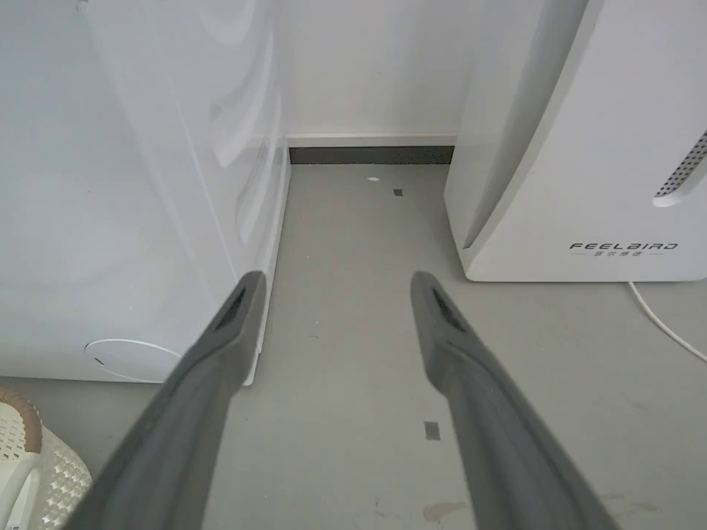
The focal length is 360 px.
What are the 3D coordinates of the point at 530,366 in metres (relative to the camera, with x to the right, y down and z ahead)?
(0.239, 0.137, 0.502)

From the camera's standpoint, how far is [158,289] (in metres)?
0.282

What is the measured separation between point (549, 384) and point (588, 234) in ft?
0.665

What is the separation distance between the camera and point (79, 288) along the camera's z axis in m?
0.277

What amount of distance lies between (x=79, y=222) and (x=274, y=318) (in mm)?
334

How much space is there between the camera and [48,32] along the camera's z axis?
0.462 ft

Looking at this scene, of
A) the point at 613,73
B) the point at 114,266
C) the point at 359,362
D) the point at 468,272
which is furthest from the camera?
the point at 468,272

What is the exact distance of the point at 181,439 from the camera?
61 mm

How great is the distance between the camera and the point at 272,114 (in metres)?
0.581

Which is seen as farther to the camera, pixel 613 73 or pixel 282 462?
pixel 282 462

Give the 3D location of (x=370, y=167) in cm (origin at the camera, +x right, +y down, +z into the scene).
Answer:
(3.5, -21.5, 79.8)

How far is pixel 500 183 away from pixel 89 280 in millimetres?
458

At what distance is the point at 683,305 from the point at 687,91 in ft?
1.254

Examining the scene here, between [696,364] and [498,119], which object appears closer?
[498,119]

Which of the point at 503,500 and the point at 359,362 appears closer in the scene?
the point at 503,500

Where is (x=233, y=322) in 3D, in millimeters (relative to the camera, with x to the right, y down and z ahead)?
(-29, 14, 87)

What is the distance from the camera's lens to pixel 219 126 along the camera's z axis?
12.17 inches

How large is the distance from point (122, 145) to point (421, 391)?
42.5cm

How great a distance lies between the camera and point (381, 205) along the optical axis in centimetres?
71.1

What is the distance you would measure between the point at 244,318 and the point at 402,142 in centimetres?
73.0

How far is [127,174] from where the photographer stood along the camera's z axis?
0.197 meters

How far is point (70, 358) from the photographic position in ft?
1.229

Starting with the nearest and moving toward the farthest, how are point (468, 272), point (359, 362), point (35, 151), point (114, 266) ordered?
point (35, 151)
point (114, 266)
point (359, 362)
point (468, 272)
